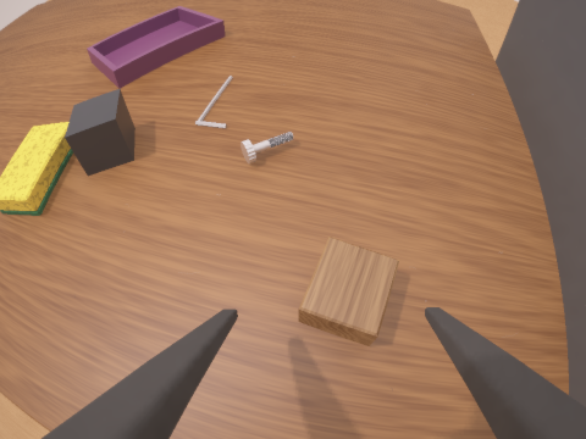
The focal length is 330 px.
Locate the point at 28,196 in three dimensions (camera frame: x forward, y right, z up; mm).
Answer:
(222, -226, 19)

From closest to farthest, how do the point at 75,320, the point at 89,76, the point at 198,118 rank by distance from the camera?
the point at 75,320
the point at 198,118
the point at 89,76

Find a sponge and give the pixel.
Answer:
[33,171]

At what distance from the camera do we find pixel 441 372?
17.1 centimetres

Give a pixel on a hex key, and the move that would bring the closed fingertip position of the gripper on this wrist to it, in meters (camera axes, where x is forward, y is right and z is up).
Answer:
(210, 105), offset (0.168, -0.098, 0.153)

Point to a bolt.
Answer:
[258, 148]

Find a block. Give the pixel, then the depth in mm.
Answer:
[349,292], 176 mm

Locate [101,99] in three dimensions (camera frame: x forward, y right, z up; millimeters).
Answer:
(250, -172, 105)

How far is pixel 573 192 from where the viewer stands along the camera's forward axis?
31.3 centimetres

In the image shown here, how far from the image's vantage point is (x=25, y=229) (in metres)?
0.232

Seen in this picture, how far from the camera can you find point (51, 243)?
0.224m

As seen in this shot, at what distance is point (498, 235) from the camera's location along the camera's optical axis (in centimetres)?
22.4

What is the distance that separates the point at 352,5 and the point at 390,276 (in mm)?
508

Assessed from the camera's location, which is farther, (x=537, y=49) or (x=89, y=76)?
(x=537, y=49)

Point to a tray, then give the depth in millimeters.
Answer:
(150, 38), 414 millimeters

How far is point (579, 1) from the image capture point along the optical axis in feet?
0.912

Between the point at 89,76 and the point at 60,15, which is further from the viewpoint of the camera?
the point at 60,15

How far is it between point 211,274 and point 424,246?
0.147 m

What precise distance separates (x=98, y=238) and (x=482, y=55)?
53.9 cm

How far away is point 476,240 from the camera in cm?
22.2

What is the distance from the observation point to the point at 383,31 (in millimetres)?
424

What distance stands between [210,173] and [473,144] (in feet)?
0.799
